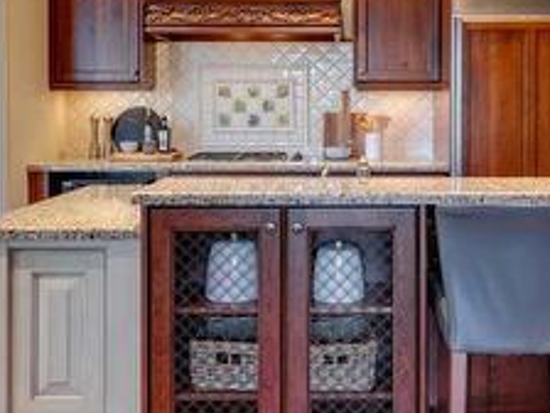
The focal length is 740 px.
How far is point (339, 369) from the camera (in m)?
2.129
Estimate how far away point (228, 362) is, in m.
2.115
